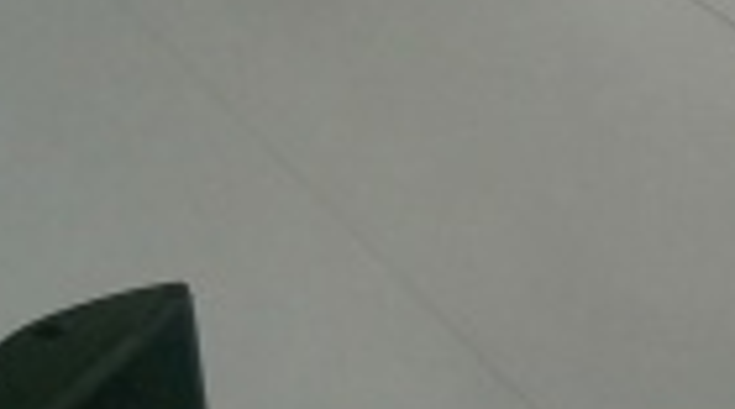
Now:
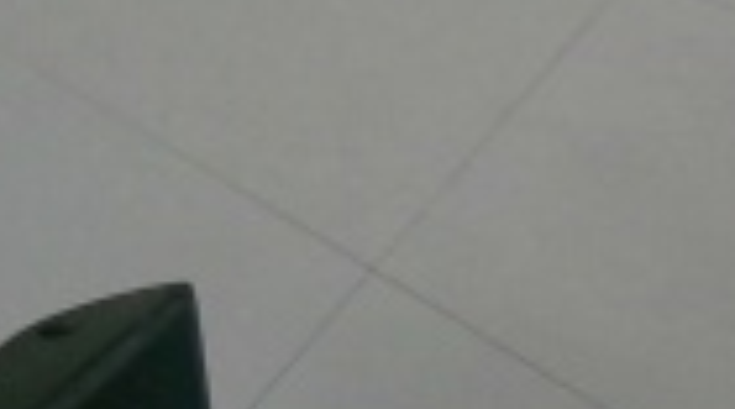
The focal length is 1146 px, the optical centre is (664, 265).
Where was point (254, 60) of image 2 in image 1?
[623, 299]
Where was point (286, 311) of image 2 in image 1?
out of view
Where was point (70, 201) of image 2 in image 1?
out of view
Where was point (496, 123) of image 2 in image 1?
out of view
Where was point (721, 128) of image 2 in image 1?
out of view
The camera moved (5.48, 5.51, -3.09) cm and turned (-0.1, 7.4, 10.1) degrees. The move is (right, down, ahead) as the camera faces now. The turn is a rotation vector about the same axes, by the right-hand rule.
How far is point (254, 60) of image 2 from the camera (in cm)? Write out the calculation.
Match in image 1: (623, 299)
Lens distortion: small
With the camera's turn undone = (623, 299) rotated by (0.1, -7.4, -10.1) degrees = (481, 317)
Shift in y = 317 - 60 = 257 px
Pixels from centre = 317 - 265 = 52 px
Depth = (focal length * move down - pixels from centre * move ahead) / shift = (1146 * 5.51 - 52 * (-3.09)) / 257 = (6314.46 - (-160.68)) / 257 = 6475.14 / 257 = 25.2 cm
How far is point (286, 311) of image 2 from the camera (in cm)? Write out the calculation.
Match in image 1: out of view, so can't triangulate
Estimated depth: about 21.9 cm
